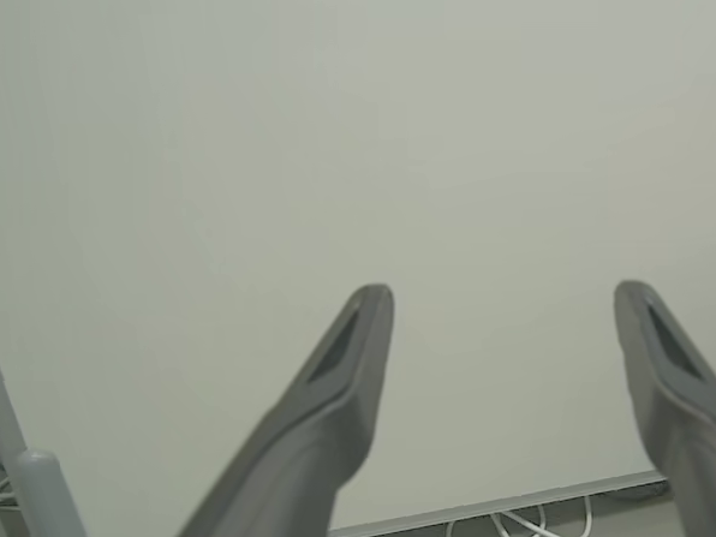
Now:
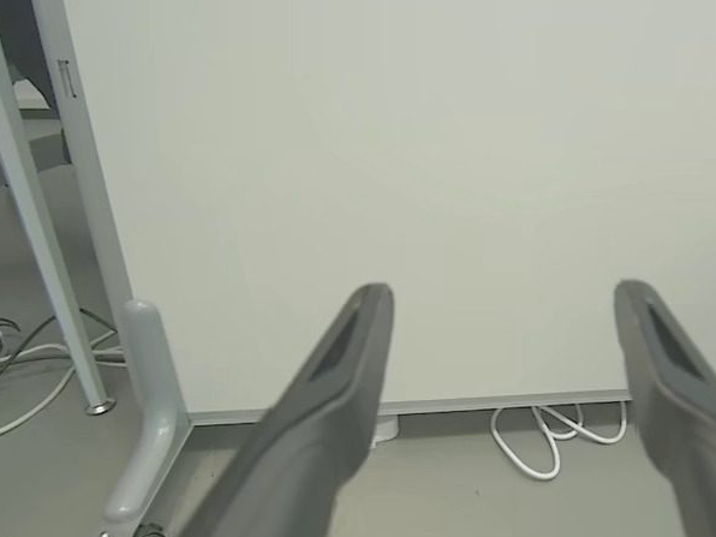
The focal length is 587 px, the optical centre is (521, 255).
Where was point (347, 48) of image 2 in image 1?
[250, 160]
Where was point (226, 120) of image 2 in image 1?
[119, 246]
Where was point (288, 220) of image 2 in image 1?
[198, 346]
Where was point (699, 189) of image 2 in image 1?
[638, 269]
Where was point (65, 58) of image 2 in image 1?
out of view
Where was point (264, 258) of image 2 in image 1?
[174, 390]
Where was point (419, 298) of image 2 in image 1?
hidden
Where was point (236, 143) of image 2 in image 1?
[132, 269]
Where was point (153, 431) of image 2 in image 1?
out of view
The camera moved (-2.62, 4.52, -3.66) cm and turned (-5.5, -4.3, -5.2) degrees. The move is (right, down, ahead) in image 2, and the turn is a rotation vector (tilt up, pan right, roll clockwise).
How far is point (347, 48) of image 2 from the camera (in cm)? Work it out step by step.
Match in image 1: (250, 160)
Lens distortion: small
Without the rotation = (250, 160) rotated by (5.5, 4.3, 5.2) degrees = (308, 83)
Disparity in x = 308 - 347 = -39 px
Pixels from centre = 308 - 521 = -213 px
Depth = (focal length * move right - pixels from centre * move ahead) / disparity = (587 * (-2.62) - (-213) * (-3.66)) / (-39) = (-1537.94 - 779.58) / (-39) = -2317.52 / (-39) = 59.4 cm
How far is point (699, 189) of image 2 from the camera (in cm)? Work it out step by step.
Match in image 1: (638, 269)
Lens distortion: small
Without the rotation = (638, 269) rotated by (5.5, 4.3, 5.2) degrees = (686, 225)
Disparity in y = 225 - 189 = 36 px
Pixels from centre = 225 - 255 = -30 px
Depth = (focal length * move down - pixels from centre * move ahead) / disparity = (587 * 4.52 - (-30) * (-3.66)) / 36 = (2653.24 - 109.8) / 36 = 2543.44 / 36 = 70.7 cm
